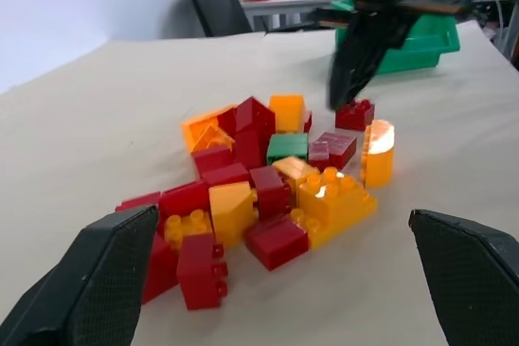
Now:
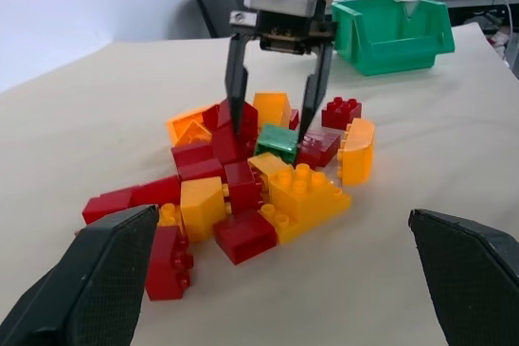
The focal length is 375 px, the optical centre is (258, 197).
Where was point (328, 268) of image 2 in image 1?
[362, 272]
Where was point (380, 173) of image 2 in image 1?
[400, 174]
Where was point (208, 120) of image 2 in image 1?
[225, 124]
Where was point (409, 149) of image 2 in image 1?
[426, 150]
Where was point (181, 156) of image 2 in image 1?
[202, 161]
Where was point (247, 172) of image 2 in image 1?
[274, 176]
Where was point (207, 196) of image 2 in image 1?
[238, 202]
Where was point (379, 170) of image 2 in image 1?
[399, 171]
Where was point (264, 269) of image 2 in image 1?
[298, 275]
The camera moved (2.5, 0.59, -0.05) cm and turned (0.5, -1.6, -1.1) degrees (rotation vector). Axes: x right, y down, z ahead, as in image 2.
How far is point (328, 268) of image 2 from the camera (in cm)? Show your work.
Same point in image 1: (362, 272)
Lens distortion: small
Without the rotation = (362, 272) rotated by (-0.5, 1.6, 1.1) degrees = (372, 278)
Parallax in x = 372 − 328 = 44 px
Pixels from centre = 372 − 258 = 114 px
Depth = (focal length × move right − pixels from centre × move ahead) / parallax = (375 × 2.5 − 114 × (-0.05)) / 44 = (937.5 − (-5.7)) / 44 = 943.2 / 44 = 21.4 cm
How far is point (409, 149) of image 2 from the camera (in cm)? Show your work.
Same point in image 1: (426, 150)
Lens distortion: small
Without the rotation = (426, 150) rotated by (-0.5, 1.6, 1.1) degrees = (439, 156)
Parallax in x = 439 − 409 = 30 px
Pixels from centre = 439 − 258 = 181 px
Depth = (focal length × move right − pixels from centre × move ahead) / parallax = (375 × 2.5 − 181 × (-0.05)) / 30 = (937.5 − (-9.05)) / 30 = 946.55 / 30 = 31.6 cm
